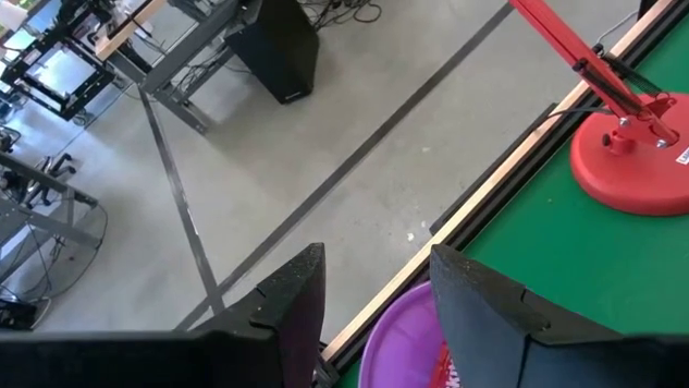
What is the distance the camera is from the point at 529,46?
1612 mm

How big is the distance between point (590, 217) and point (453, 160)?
3.764ft

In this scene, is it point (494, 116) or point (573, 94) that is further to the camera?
point (494, 116)

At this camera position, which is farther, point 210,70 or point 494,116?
point 210,70

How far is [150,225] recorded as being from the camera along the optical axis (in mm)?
2477

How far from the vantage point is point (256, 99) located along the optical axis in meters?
2.635

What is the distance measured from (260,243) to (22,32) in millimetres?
3833

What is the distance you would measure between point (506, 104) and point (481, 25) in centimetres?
60.5

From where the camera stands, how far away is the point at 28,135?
4606 mm

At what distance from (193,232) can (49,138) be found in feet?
11.612

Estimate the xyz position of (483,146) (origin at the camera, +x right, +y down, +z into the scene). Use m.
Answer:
(0.580, -0.197, 1.460)

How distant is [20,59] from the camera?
140.12 inches

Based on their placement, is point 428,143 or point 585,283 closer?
point 585,283

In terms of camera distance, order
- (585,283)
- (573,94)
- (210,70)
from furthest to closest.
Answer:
(210,70), (573,94), (585,283)

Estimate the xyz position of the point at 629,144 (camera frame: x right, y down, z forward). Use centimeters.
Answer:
(30.0, -5.2, 36.5)

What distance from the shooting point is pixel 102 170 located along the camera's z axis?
133.36 inches

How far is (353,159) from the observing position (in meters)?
1.819

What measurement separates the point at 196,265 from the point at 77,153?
10.260ft

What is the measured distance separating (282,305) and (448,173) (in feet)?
4.877

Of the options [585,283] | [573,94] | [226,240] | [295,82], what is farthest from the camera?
[295,82]

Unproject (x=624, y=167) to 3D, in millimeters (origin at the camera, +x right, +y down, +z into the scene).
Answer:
(296, -28, 367)

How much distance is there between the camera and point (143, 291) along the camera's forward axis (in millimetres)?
2131

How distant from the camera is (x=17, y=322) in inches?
100.23
